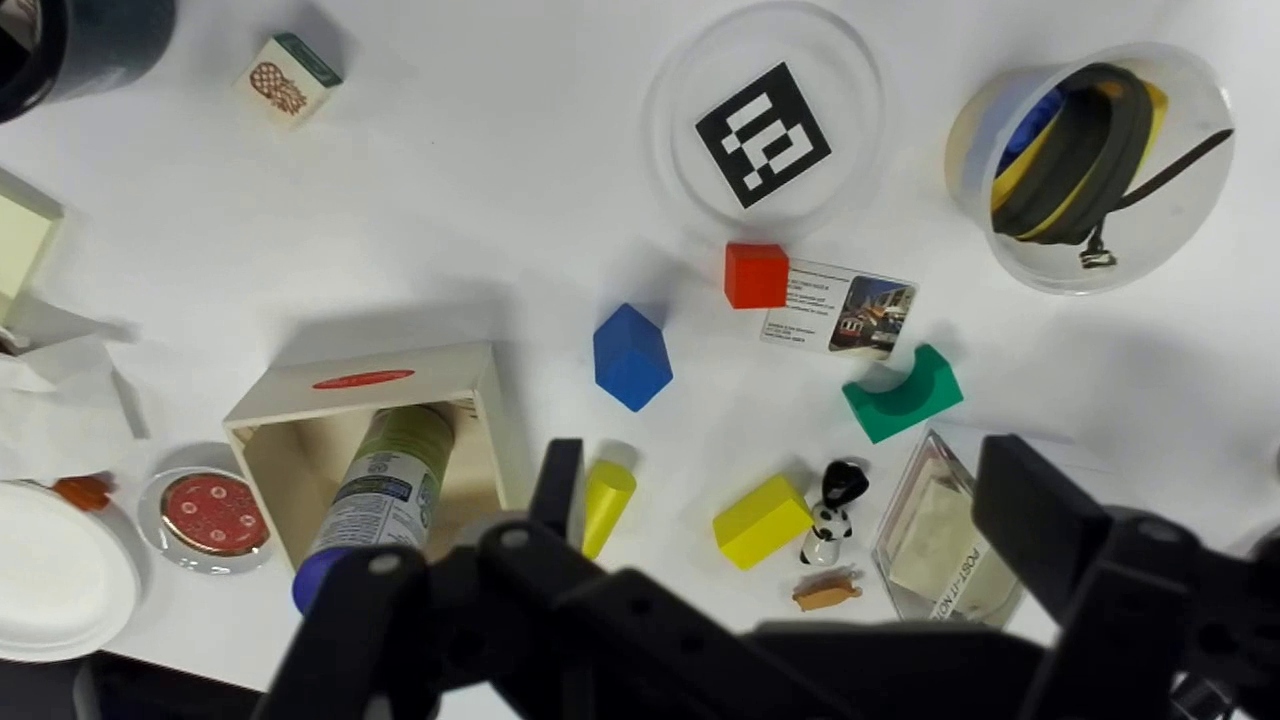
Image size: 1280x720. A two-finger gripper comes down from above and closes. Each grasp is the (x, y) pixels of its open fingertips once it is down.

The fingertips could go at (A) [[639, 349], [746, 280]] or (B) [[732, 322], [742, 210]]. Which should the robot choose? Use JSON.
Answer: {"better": "B", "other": "finger_hits_object"}

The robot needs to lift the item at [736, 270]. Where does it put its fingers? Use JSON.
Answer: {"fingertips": [[708, 269], [796, 267]]}

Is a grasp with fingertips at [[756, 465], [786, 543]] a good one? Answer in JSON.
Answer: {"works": true}

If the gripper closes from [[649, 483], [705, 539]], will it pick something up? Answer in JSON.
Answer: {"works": false, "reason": "finger_hits_object"}

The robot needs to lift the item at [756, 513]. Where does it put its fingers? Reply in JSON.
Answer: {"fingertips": [[701, 535], [808, 479]]}

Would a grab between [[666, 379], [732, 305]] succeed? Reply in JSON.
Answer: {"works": false, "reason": "slips"}

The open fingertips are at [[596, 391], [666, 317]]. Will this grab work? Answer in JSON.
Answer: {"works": true}

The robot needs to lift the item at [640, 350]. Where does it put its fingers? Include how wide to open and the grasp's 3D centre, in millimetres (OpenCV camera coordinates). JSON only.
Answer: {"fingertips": [[565, 367], [695, 344]], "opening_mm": 75, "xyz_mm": [-9, -6, 415]}

